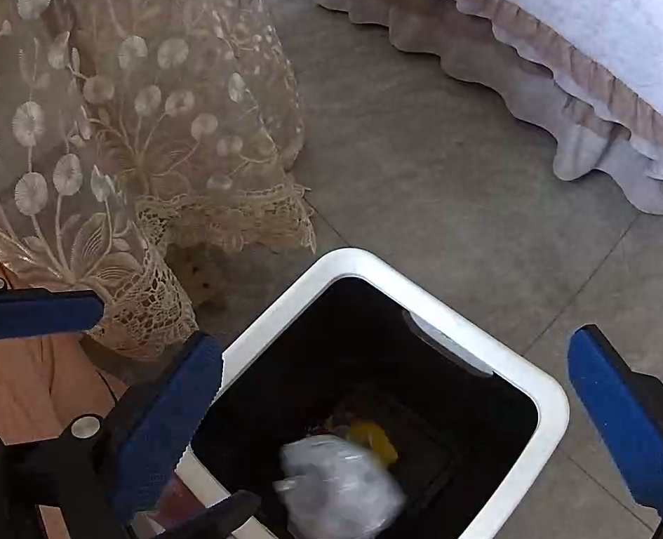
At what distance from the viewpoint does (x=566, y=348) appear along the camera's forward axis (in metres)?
0.543

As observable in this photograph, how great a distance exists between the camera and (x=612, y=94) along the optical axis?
0.456m

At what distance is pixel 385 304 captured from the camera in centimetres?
31.7

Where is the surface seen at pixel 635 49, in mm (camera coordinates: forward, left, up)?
(394, -383, 274)

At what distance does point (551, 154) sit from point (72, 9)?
2.537 feet

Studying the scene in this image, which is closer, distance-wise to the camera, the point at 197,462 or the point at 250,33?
the point at 197,462

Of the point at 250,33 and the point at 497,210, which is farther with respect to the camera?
the point at 497,210

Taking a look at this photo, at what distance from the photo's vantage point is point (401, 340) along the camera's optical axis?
1.160ft

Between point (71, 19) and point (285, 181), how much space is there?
27.2 centimetres

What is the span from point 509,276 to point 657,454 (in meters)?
0.591

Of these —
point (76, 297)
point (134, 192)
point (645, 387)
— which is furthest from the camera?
point (134, 192)

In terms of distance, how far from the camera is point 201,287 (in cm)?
57.7

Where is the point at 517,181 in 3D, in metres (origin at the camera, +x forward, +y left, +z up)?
(0.689, -0.321, 0.150)

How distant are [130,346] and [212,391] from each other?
0.872 ft

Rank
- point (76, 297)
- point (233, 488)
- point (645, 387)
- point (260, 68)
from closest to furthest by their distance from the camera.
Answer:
point (645, 387) < point (76, 297) < point (233, 488) < point (260, 68)

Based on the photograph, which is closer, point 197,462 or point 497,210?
point 197,462

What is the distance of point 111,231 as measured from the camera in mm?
270

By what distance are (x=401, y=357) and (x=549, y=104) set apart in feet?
1.728

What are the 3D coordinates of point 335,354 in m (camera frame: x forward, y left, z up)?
(0.402, -0.002, -0.080)

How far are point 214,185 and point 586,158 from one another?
567mm

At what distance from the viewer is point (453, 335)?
0.277 m

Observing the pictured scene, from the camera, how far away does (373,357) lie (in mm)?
454

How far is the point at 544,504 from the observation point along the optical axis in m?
0.457
